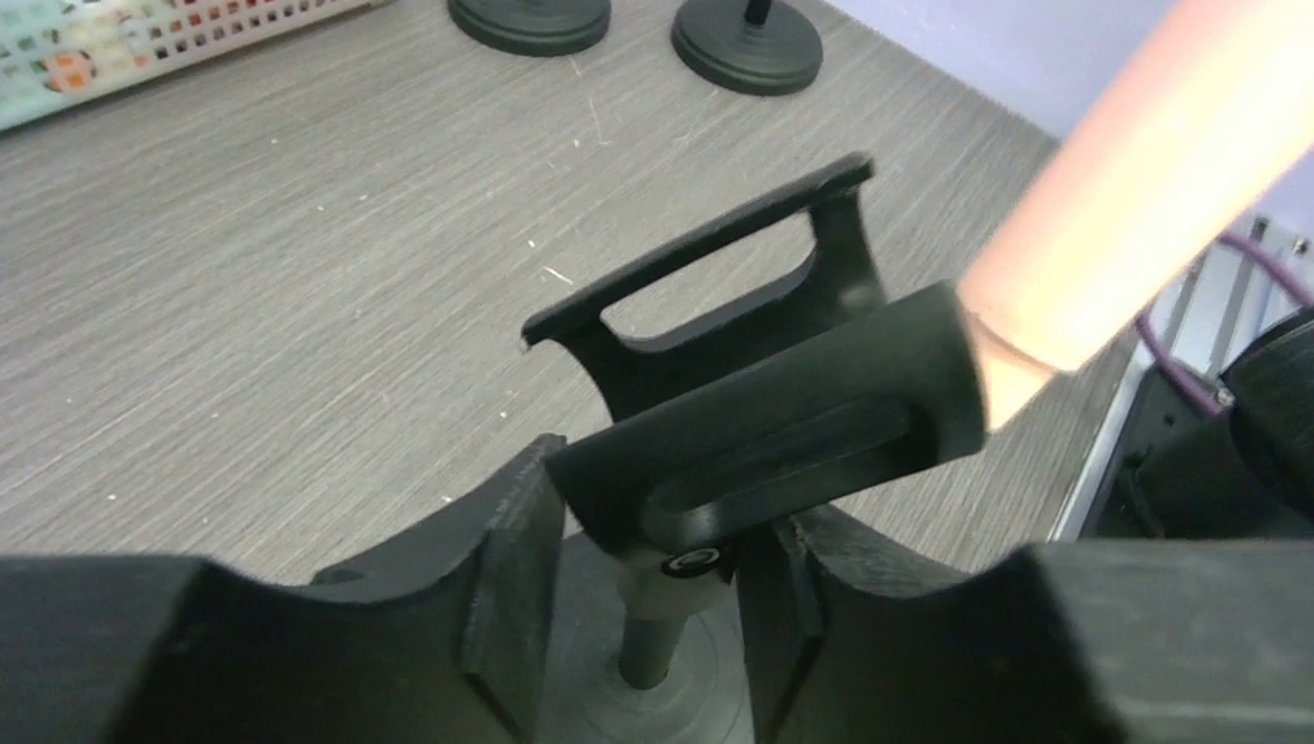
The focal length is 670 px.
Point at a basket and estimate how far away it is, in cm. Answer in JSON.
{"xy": [84, 47], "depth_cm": 31.8}
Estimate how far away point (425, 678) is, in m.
0.064
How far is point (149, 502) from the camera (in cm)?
25.0
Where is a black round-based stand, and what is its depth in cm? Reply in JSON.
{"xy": [750, 47], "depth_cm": 46.2}
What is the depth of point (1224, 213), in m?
0.115
